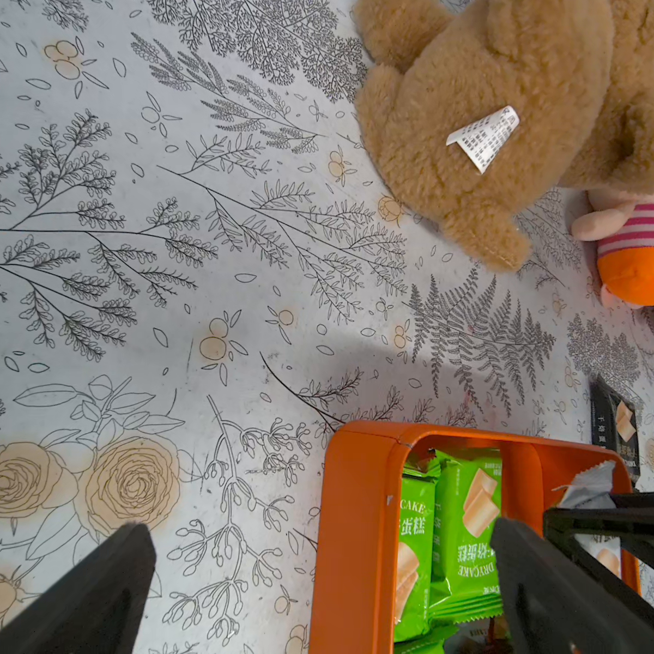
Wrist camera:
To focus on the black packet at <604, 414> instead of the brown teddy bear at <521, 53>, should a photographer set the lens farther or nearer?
Farther
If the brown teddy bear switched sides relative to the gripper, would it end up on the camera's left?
Yes
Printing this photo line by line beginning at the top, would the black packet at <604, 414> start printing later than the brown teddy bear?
Yes
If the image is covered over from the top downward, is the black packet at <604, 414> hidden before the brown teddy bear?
No
